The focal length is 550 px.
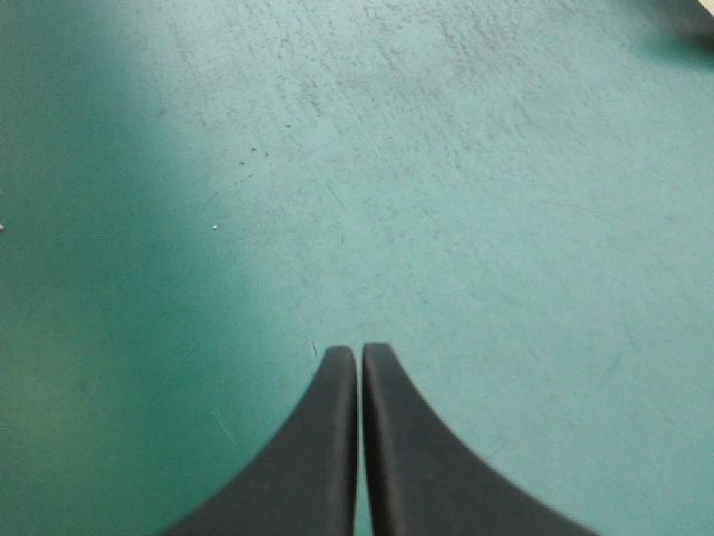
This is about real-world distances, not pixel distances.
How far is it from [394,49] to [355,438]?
0.364 m

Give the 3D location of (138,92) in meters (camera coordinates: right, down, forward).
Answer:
(-0.155, -0.107, 0.402)

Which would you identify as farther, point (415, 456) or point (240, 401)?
point (240, 401)

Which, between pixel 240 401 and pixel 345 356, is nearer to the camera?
pixel 345 356

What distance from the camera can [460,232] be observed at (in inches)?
12.52

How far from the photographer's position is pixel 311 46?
422mm

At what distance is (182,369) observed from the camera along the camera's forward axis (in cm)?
28.1

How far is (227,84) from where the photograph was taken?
1.322ft

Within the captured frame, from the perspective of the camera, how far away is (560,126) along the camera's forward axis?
360 mm

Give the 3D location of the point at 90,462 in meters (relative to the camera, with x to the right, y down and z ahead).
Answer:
(-0.121, 0.103, 0.258)

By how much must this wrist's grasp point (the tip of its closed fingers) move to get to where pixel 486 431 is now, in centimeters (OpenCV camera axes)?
(6.0, 5.6, 13.5)

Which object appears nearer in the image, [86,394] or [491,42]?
[86,394]

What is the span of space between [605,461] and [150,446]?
206 mm

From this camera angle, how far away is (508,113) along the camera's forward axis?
370mm

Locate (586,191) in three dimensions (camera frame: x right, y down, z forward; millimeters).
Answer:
(139, -29, 329)

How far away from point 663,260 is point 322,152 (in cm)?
20.8

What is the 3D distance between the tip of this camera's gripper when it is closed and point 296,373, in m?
0.163

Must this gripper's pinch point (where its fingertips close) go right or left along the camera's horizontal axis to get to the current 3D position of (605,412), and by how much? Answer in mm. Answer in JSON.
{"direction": "right", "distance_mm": 115}

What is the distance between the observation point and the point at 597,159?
34.3 cm

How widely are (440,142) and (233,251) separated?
0.149m

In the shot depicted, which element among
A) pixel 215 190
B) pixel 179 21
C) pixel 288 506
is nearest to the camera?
pixel 288 506

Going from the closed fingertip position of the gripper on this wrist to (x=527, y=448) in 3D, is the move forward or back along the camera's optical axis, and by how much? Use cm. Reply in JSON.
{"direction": "forward", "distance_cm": 13.0}

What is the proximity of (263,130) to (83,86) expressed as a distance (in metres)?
0.147

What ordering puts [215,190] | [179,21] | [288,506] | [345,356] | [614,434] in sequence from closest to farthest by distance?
[288,506], [345,356], [614,434], [215,190], [179,21]

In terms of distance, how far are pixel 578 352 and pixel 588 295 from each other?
34 mm

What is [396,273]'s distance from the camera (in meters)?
0.305

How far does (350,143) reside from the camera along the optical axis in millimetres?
363
